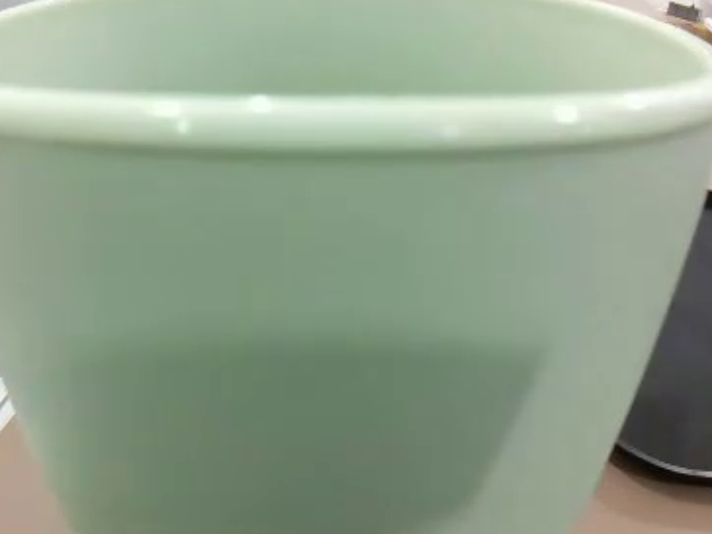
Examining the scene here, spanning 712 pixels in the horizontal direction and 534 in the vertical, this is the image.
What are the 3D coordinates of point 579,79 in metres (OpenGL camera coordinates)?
(0.034, 0.028, -0.100)

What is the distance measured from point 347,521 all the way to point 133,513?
0.023m

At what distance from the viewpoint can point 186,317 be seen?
5.2 cm

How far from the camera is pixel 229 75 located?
119 millimetres

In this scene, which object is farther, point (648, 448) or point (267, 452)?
point (648, 448)

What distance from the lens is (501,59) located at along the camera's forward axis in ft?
0.364

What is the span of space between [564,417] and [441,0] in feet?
0.253

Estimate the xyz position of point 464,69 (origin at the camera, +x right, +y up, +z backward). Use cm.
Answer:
(1.8, 3.3, -11.5)

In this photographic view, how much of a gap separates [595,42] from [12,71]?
84mm

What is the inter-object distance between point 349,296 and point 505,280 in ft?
0.039

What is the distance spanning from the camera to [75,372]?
2.32 inches

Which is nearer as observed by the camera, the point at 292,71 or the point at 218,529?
the point at 218,529

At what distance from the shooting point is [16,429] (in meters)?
0.340

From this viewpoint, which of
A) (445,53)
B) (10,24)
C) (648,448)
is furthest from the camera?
(648,448)

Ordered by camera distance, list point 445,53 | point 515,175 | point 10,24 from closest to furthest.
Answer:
point 515,175 < point 10,24 < point 445,53

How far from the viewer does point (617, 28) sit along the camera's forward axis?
0.093 meters

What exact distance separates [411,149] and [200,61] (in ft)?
0.271

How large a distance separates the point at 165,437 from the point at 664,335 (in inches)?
16.51

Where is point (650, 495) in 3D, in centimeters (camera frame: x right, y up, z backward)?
(14.6, -11.1, -31.5)

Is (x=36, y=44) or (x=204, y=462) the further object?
(x=36, y=44)

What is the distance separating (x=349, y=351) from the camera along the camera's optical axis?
5.3cm

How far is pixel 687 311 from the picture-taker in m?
0.441

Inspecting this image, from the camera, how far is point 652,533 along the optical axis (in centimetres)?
29.6
